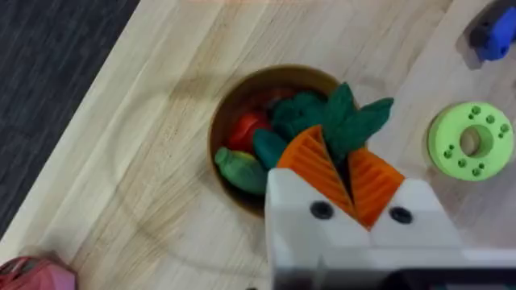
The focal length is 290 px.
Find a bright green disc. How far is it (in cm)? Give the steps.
Location: (476, 116)
Edges: (470, 102), (470, 180)
Size in pixels = 180 - 102 = 78 px
Real size ~ 9.0 cm
Distance = focal length * real size / size in pixels = 290 * 9.0 / 78 = 33.5 cm
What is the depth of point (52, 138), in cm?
127.3
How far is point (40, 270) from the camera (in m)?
0.32
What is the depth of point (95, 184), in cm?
35.8
